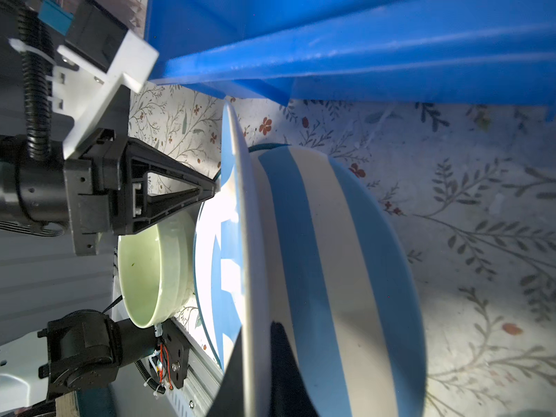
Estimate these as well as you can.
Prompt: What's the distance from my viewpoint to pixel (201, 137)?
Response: Somewhere near 31.2 centimetres.

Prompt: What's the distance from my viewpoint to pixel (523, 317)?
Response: Somewhere near 12.1 centimetres.

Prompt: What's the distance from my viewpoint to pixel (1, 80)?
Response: Somewhere near 40.1 centimetres.

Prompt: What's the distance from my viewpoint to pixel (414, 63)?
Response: Somewhere near 7.3 centimetres.

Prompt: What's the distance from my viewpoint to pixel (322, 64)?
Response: Somewhere near 8.6 centimetres.

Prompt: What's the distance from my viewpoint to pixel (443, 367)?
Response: Somewhere near 14.1 centimetres.

